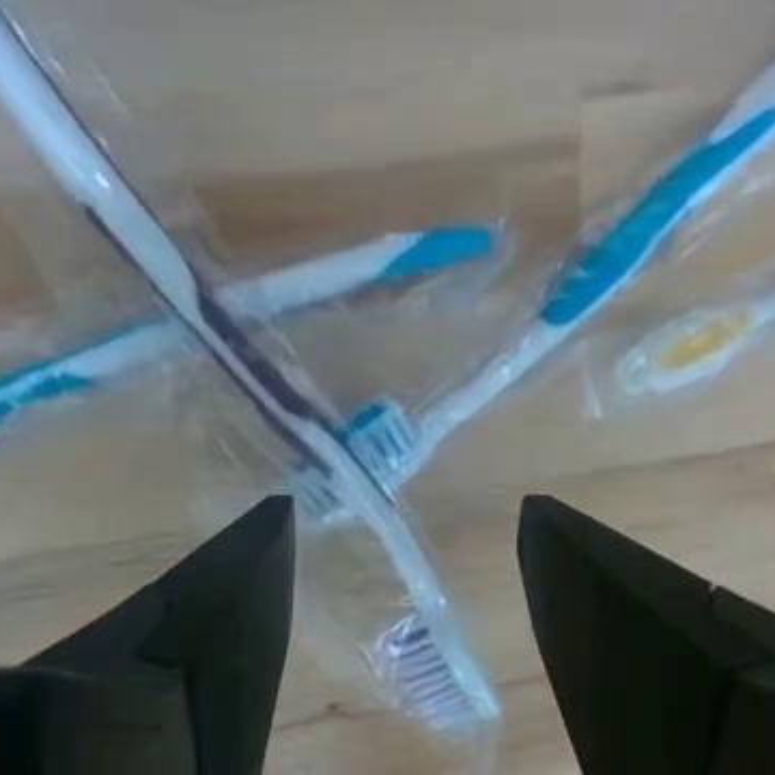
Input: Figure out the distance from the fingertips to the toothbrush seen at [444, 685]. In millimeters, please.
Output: 80 mm, roughly.
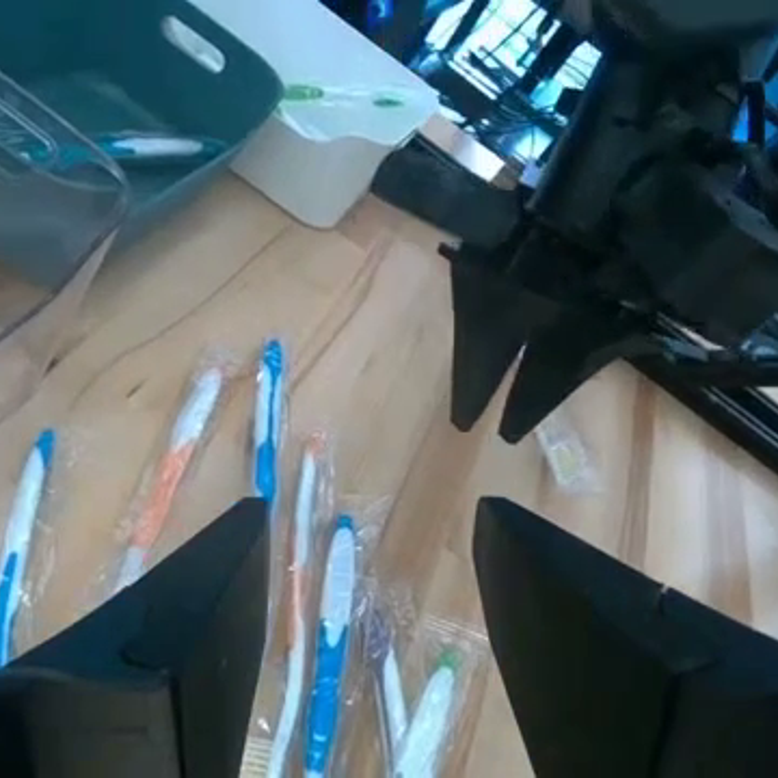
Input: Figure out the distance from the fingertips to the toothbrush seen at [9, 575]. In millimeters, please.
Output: 197 mm, roughly.
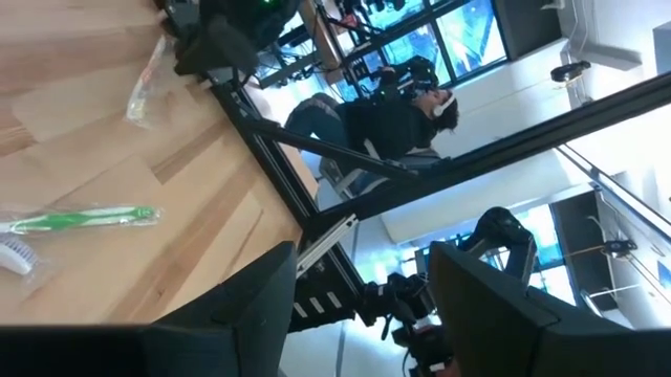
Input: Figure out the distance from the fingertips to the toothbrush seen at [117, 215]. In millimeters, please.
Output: 296 mm, roughly.
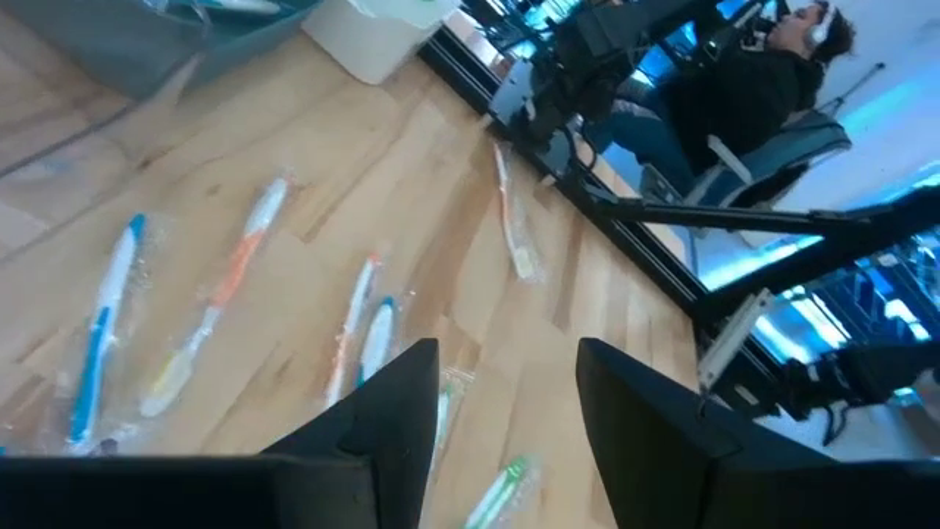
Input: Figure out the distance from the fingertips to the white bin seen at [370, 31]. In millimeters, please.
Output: 394 mm, roughly.
